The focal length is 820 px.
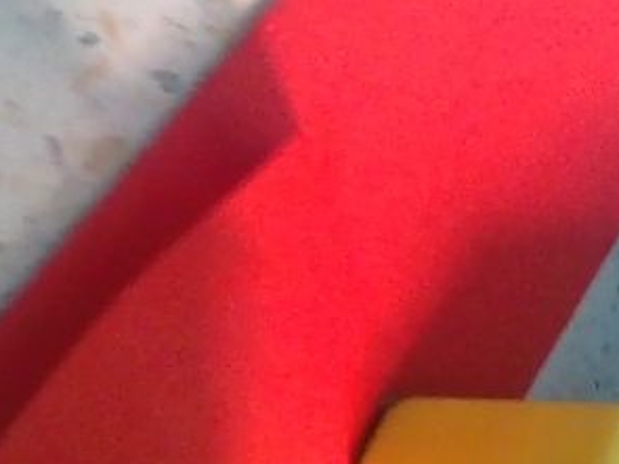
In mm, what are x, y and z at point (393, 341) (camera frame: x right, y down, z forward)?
(13, 17, 125)

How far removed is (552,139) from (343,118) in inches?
2.14

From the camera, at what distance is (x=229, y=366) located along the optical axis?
0.103m

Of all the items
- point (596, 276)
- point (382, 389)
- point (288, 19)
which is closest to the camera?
point (288, 19)

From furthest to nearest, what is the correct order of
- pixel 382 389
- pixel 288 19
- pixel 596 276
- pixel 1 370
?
1. pixel 596 276
2. pixel 382 389
3. pixel 288 19
4. pixel 1 370

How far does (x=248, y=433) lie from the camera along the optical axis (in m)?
0.106

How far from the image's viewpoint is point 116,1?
8.7 cm

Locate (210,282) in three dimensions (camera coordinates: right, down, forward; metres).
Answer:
(-0.012, 0.006, 0.099)

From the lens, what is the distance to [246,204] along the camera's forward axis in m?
0.102

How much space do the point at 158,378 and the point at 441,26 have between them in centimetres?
6.6

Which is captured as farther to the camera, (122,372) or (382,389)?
(382,389)

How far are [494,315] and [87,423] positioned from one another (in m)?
0.079

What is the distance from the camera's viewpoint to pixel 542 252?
152 mm

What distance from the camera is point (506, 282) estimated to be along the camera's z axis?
0.145 meters

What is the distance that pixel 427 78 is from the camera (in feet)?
0.404

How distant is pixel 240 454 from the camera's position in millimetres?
106

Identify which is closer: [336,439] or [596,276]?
[336,439]

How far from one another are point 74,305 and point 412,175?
0.186 feet

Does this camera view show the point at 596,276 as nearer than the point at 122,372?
No

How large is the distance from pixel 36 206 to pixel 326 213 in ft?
0.136

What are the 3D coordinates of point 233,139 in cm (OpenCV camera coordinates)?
(-0.9, -1.1, 9.9)

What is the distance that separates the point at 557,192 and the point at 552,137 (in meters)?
0.010

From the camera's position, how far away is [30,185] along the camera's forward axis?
8.2 cm
